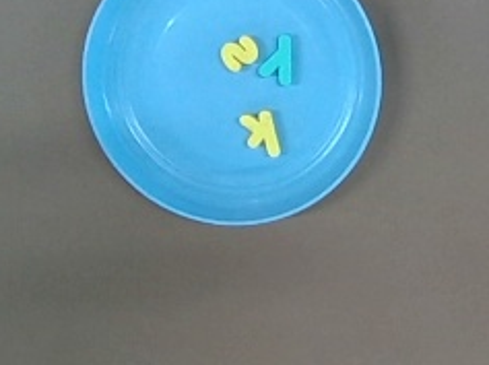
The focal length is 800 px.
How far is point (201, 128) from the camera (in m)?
0.554
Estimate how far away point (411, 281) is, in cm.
58.3
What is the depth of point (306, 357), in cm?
59.3
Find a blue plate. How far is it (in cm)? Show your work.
Pixel: (161, 91)
Edges: (83, 77), (380, 77)
Span in pixels = 380 - 83 = 297 px
Actual span ~ 19.7 cm
Distance from the camera = focal length * actual span / span in pixels = 800 * 19.7 / 297 = 53.1 cm
